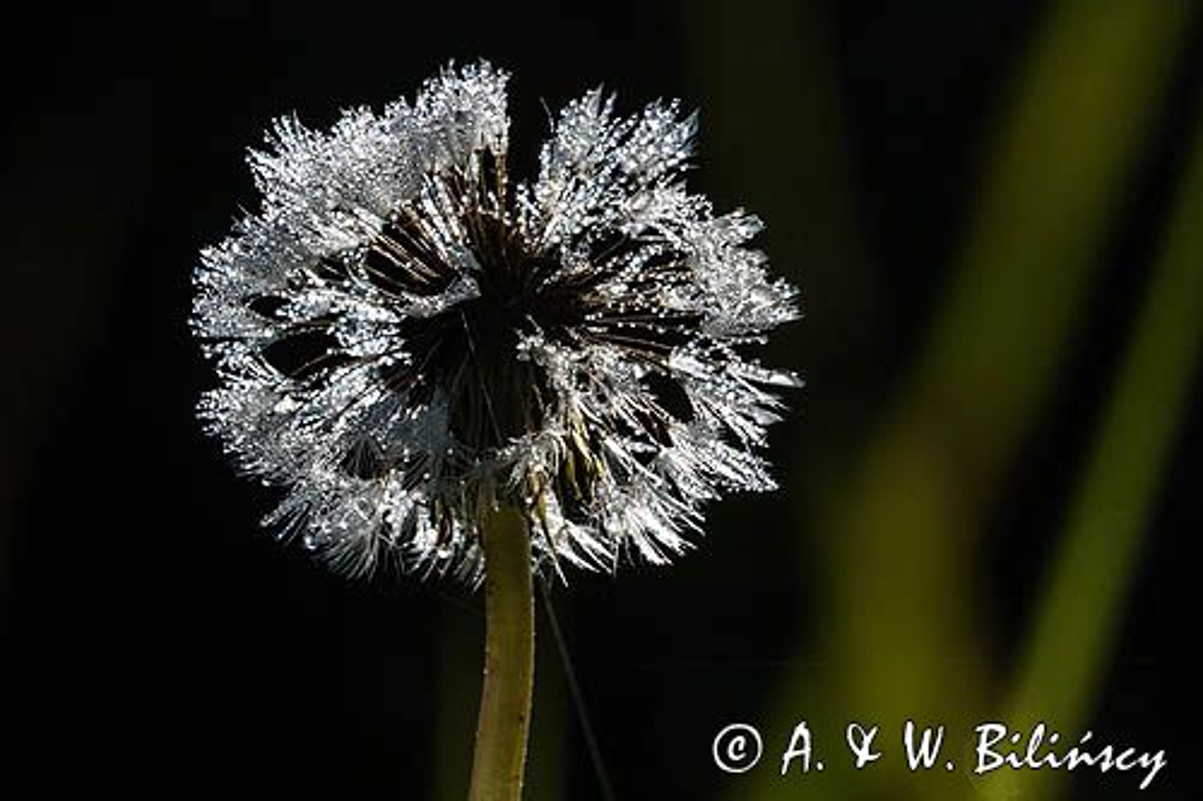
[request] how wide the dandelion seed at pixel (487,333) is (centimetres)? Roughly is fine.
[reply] It's about 4 centimetres across.
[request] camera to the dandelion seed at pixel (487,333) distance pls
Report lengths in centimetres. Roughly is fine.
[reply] That's 16 centimetres.
